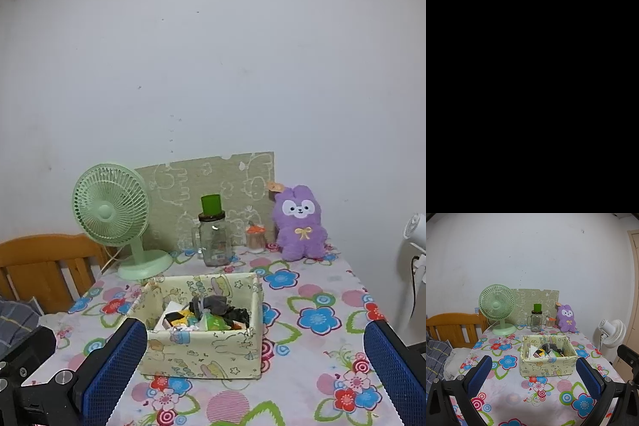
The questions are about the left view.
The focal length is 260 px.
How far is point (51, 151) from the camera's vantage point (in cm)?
81.8

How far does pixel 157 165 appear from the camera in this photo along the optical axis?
79.8 centimetres

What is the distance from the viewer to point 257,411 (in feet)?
0.84

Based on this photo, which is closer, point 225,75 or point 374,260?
point 225,75

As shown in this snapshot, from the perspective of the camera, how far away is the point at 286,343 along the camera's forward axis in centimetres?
37.2

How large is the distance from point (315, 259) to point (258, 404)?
45.5 centimetres

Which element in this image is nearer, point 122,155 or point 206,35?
point 206,35

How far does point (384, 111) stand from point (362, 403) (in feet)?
2.63

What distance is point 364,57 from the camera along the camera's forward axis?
0.62m

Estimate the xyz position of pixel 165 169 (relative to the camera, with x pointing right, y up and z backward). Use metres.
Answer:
(-0.148, 0.135, -0.799)

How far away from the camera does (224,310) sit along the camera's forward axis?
39.3cm

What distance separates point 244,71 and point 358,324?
71.2 centimetres

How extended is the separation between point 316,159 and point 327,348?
22.02 inches

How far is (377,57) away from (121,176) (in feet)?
2.72

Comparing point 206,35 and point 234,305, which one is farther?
point 206,35

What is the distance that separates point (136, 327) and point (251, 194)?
2.326 feet

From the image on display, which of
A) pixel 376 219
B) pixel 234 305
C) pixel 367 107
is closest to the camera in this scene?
pixel 234 305

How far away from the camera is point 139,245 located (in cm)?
74.3

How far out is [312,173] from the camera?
74.3 centimetres

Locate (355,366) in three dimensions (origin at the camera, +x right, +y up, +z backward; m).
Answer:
(0.199, -0.218, -0.287)

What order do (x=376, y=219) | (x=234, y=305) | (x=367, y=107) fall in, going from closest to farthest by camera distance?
(x=234, y=305) → (x=367, y=107) → (x=376, y=219)

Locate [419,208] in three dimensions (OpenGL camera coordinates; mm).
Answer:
(714, 39, -711)

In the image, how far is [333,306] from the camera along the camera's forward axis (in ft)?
1.44
